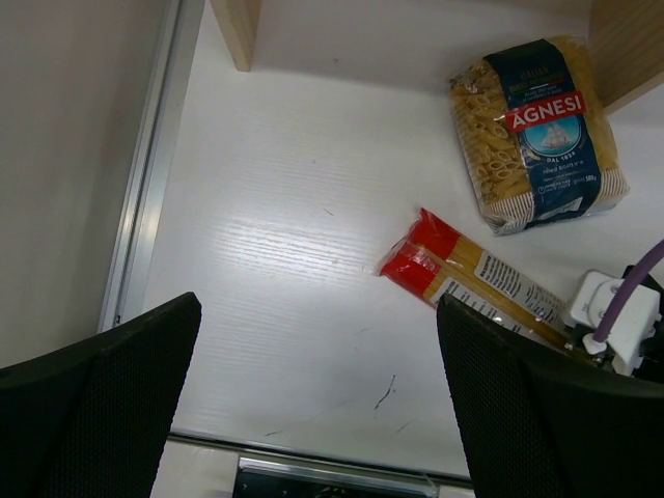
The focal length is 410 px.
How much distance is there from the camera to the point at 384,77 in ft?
1.469

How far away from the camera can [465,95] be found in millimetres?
411

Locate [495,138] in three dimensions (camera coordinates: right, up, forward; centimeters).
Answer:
(15.7, 11.0, 39.1)

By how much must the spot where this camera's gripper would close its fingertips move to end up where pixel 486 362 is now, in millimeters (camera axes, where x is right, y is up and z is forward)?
(43, -10, -51)

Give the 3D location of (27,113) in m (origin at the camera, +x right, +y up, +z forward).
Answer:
(-0.335, 0.153, 0.444)

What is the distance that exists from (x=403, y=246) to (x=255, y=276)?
0.155 meters

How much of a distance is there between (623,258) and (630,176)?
92 millimetres

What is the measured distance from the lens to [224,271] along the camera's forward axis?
42.8 centimetres

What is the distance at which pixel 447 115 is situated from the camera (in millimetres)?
446

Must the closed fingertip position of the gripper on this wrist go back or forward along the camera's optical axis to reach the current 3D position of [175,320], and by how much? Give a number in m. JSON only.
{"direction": "back", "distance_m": 0.024}

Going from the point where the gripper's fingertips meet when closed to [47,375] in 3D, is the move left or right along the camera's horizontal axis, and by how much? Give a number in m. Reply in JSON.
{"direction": "left", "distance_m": 0.047}

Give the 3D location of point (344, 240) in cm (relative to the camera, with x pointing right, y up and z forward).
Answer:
(1.4, 1.3, 43.3)

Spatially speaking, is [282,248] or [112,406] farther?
[282,248]

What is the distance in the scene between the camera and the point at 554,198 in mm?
376

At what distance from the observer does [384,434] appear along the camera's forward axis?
41.7 cm

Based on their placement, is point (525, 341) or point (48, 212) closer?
point (525, 341)

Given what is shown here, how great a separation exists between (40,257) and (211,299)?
0.191m

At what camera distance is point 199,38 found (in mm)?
447

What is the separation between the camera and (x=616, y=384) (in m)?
0.068

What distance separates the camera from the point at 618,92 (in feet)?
1.279

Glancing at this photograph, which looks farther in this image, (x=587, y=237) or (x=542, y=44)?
(x=587, y=237)

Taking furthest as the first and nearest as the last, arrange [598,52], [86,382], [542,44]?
[598,52] → [542,44] → [86,382]

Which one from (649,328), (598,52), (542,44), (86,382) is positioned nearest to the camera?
(86,382)

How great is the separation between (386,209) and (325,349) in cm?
16.1

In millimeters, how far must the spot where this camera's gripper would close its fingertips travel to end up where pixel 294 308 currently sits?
281

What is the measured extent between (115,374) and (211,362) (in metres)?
0.348

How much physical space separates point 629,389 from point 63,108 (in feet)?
1.792
